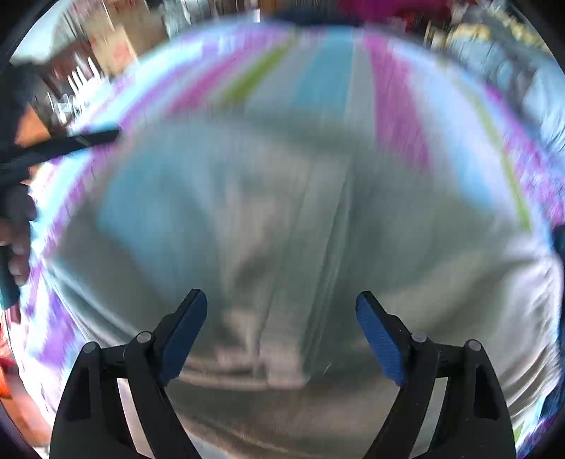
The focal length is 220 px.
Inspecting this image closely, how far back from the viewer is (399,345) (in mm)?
69

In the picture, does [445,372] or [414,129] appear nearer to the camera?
[445,372]

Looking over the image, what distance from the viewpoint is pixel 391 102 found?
0.256 m

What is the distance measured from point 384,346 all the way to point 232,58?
1.743ft

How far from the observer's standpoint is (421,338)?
70mm

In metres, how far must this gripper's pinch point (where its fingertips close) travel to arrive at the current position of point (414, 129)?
0.273

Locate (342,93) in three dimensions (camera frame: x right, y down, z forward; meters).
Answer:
(0.088, -0.207, 0.262)

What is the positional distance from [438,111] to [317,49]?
0.957 ft

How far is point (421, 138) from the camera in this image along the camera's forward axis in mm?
223

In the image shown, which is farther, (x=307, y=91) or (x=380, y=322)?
(x=307, y=91)

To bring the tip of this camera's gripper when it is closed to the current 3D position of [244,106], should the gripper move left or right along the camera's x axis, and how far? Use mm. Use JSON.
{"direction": "left", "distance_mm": 53}

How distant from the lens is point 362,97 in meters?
0.258

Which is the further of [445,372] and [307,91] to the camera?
[307,91]

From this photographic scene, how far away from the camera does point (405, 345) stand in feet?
0.222

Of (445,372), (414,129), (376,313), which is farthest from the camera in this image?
(414,129)

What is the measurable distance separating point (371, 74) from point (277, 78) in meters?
0.175

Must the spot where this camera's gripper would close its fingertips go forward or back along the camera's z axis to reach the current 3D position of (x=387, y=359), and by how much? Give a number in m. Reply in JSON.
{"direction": "back", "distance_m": 0.058}

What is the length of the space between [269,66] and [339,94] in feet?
0.512

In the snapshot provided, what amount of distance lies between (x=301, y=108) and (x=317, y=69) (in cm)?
14.5

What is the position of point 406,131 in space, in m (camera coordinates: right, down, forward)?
(0.163, -0.135, 0.227)

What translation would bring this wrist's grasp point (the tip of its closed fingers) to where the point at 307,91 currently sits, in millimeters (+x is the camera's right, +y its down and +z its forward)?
(36, -244, 135)

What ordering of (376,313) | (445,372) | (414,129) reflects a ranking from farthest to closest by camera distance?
(414,129)
(376,313)
(445,372)

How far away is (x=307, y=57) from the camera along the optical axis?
32.6 cm

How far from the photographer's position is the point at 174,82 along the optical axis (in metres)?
0.323

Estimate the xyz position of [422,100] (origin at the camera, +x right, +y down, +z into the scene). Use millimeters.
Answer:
(241, -233, 263)

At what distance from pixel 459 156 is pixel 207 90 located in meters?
0.404

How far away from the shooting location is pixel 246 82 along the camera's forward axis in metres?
0.290
